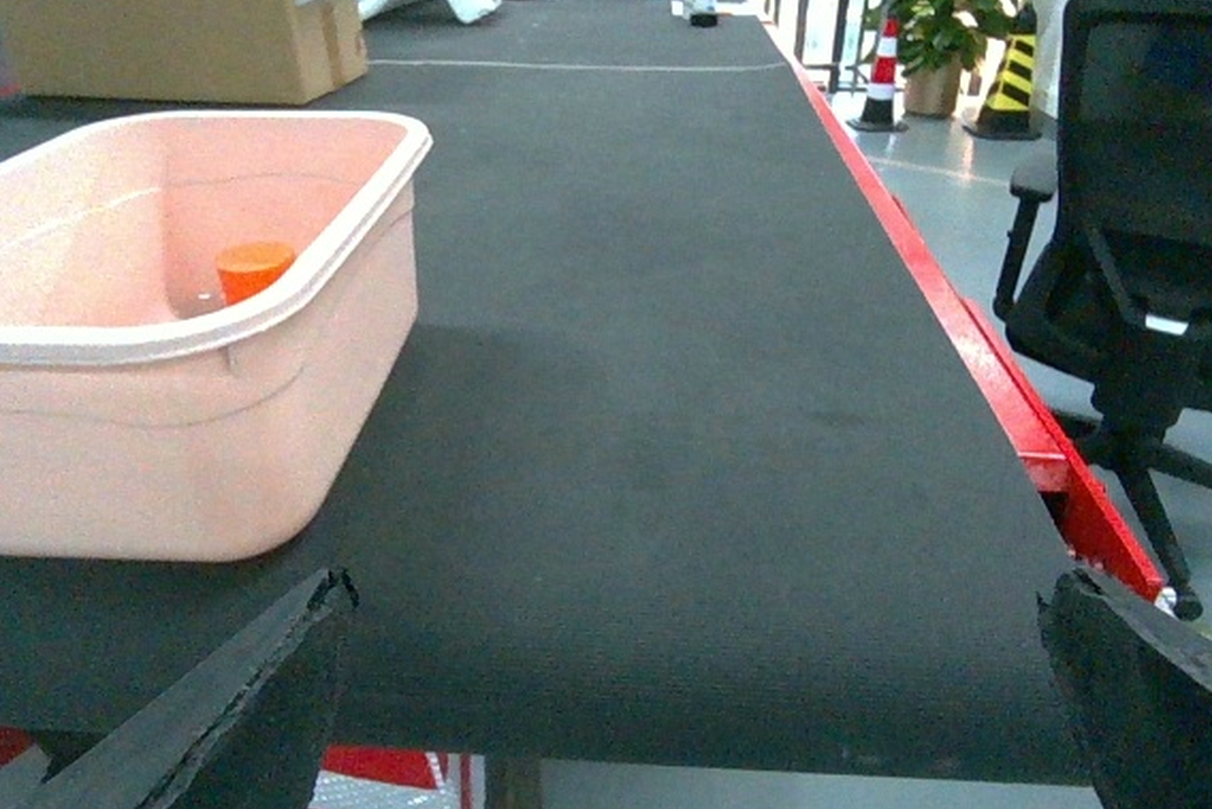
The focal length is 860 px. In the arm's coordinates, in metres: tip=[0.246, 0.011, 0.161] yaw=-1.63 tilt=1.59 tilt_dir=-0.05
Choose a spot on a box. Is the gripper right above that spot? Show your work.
Box: pixel (154, 402)
Going straight down, the gripper lands: below the image
Gap right in the image ≈ -0.197 m
Gap up in the image ≈ 0.222 m
Image right, in the arm's axes = (cos(yaw), sin(yaw)) = (cos(-1.63), sin(-1.63)) = (-0.059, -0.998)
Image up, in the arm's axes = (-sin(yaw), cos(yaw)) = (0.998, -0.059)
Move = gap right * image right + gap up * image up = -0.197 * (-0.059, -0.998) + 0.222 * (0.998, -0.059) = (0.233, 0.184) m
Goal = tip + move = (0.246, 0.011) + (0.233, 0.184) = (0.479, 0.195) m
Length of the move = sqrt(0.233^2 + 0.184^2) = 0.297 m
Lined up (within 0.02 m)? 0.297 >= 0.02, so no
